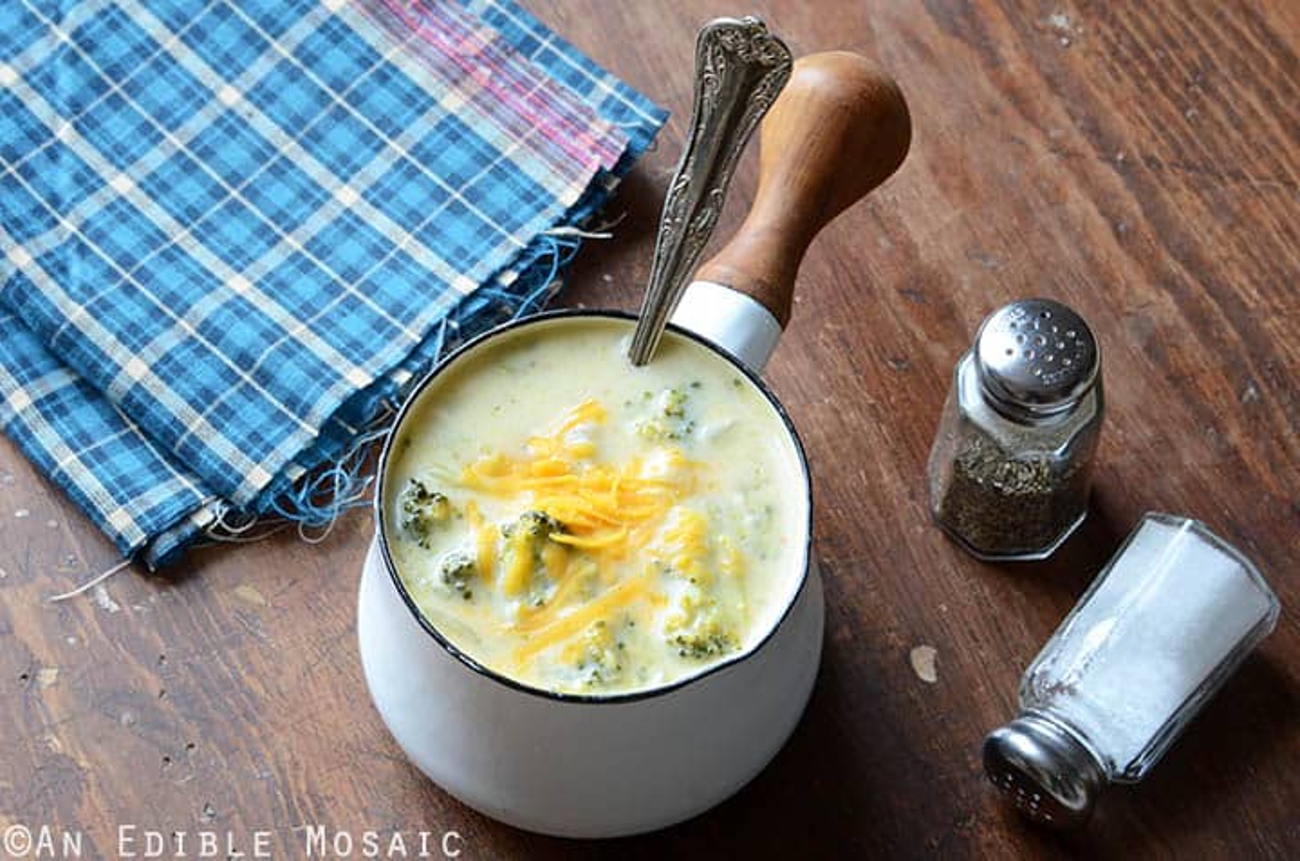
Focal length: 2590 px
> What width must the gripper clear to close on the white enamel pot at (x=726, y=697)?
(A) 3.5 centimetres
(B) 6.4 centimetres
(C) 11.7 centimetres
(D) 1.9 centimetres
C
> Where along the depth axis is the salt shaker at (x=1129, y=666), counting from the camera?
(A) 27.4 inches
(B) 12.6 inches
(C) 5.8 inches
A
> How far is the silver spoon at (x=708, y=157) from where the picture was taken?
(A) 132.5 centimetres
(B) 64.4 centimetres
B
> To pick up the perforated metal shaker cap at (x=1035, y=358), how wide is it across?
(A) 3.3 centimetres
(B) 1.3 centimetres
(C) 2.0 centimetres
A
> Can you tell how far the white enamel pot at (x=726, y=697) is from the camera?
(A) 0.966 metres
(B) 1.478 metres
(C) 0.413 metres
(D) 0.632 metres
D
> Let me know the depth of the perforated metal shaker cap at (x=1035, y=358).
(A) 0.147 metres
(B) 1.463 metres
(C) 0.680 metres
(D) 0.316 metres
C
